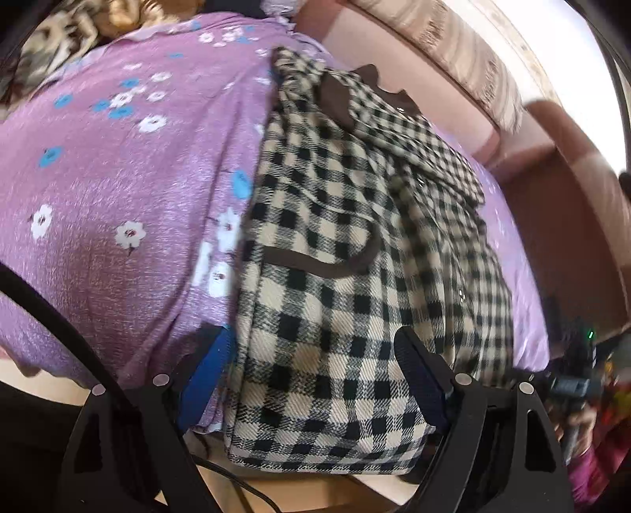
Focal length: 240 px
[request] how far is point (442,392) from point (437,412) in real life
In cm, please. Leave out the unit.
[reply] 0.8
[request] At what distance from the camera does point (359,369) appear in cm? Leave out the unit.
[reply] 14.9
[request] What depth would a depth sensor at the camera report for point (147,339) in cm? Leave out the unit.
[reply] 10.2
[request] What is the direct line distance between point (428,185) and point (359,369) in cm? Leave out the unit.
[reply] 29.1
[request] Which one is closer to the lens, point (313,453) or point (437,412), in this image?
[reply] point (437,412)
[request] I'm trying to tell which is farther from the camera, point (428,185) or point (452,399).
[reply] point (428,185)
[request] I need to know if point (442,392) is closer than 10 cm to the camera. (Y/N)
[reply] Y
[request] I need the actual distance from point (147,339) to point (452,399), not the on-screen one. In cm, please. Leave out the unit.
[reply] 14.0
